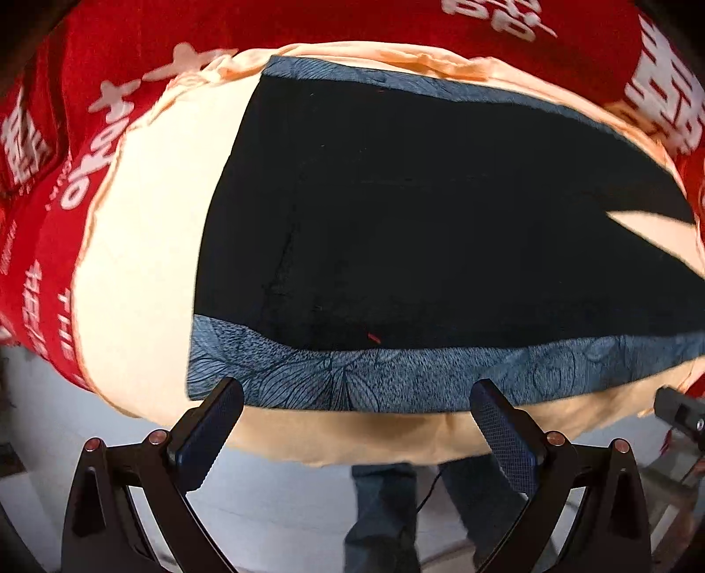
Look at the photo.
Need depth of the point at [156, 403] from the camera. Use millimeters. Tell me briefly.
About 191 mm from the camera.
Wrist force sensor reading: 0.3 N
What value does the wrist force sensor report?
0.3 N
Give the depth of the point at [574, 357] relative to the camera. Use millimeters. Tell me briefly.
159 mm.
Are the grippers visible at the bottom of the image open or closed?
They are open.
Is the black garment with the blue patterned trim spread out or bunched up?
The black garment is spread out flat on the surface beneath it.
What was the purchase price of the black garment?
The photo cannot show that.
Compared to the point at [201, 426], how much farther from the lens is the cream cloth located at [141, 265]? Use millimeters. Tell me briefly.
Approximately 125 mm.
